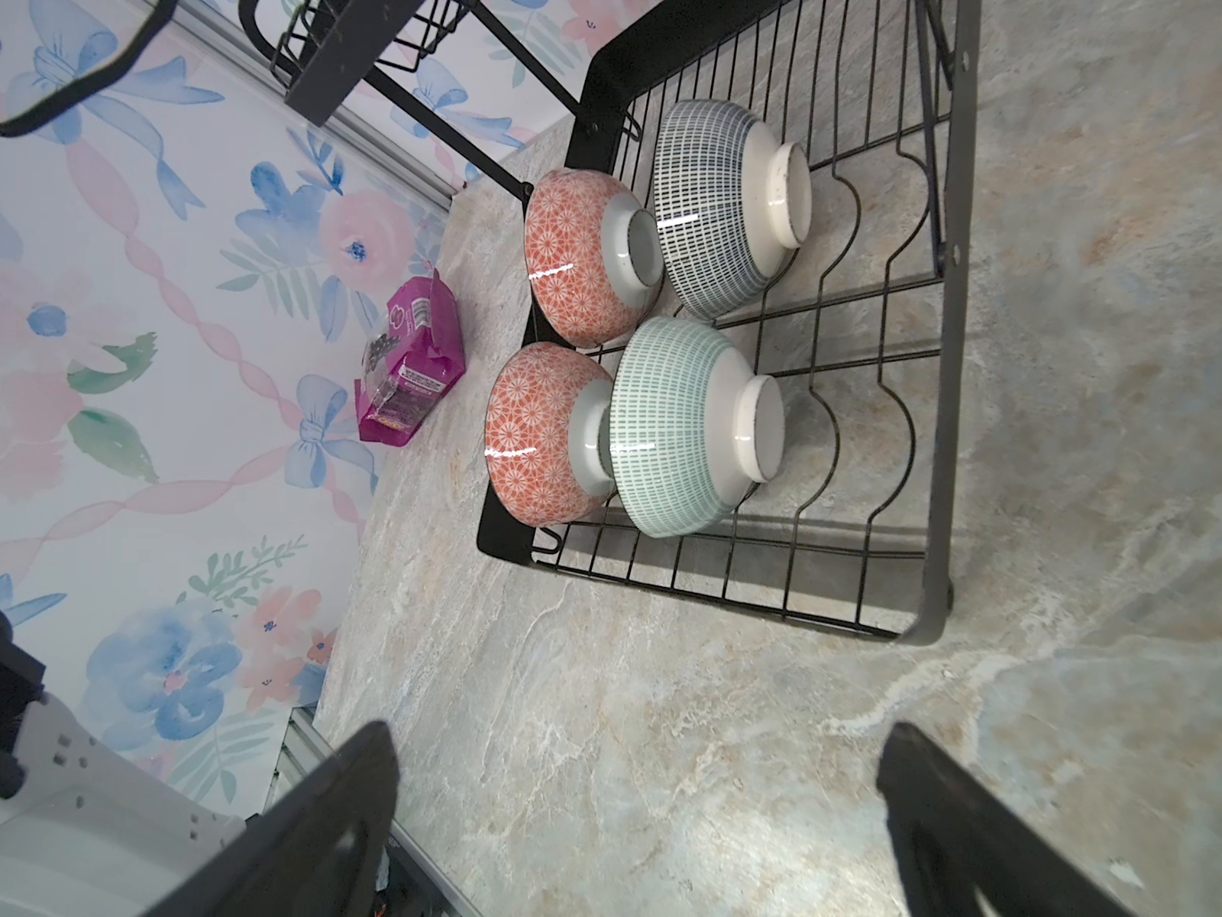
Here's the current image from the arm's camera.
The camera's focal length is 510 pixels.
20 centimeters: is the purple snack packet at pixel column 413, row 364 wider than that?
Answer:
No
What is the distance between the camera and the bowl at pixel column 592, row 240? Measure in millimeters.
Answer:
335 millimeters
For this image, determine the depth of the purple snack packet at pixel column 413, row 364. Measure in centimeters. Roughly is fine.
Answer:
57 centimeters
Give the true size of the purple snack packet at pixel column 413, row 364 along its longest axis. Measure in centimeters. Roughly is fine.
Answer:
20 centimeters
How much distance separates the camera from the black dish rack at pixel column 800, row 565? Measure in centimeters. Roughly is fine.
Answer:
28 centimeters
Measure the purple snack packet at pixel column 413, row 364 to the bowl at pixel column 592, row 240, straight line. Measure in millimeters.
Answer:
328 millimeters
